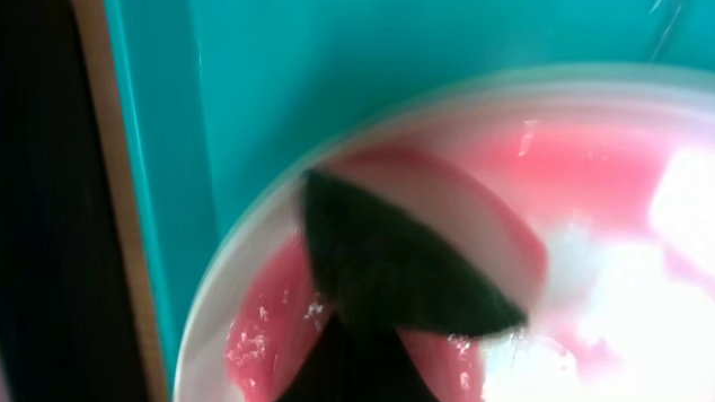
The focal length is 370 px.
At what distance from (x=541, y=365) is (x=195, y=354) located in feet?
0.333

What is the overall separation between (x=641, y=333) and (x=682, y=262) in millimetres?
21

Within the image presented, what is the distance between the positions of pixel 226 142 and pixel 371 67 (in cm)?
4.7

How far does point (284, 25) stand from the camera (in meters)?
0.098

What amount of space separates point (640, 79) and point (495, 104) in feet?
0.110

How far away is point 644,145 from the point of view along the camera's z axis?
0.085m

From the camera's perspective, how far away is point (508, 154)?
9.0cm

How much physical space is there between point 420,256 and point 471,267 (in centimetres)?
1.5

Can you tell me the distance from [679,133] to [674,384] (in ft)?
0.214

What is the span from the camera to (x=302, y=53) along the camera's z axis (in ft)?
0.324

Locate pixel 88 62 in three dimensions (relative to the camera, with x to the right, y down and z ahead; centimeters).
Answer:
(-8.3, -4.3, 11.2)

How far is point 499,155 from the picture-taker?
0.090m

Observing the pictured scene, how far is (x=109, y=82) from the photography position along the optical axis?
112 millimetres

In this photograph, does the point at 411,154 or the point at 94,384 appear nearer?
the point at 411,154

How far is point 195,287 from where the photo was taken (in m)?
0.109

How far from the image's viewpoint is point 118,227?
0.391 feet

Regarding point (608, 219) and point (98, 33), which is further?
point (98, 33)

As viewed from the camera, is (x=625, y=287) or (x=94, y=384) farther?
(x=94, y=384)

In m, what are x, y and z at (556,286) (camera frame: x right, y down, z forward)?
(0.052, 0.022, 0.095)

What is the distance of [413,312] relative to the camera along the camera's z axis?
0.090 metres

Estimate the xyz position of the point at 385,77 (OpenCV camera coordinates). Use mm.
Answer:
(7, -32, 96)
